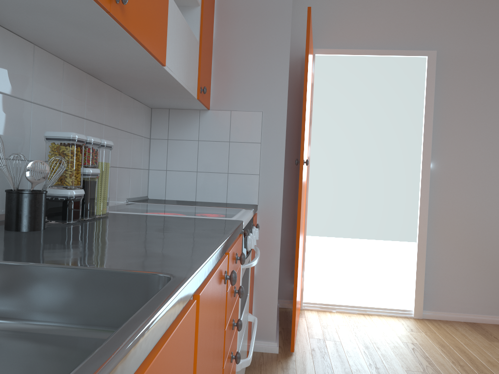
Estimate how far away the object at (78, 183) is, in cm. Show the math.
Endpoints: (69, 131), (69, 223)
Actual span ≈ 29.0 cm
Span in the image = 223 − 131 = 92 px
Focal length ≈ 430 px
Distance from the camera = focal length × actual span ÷ span in the image = 430 × 29.0 ÷ 92 = 135.5 cm
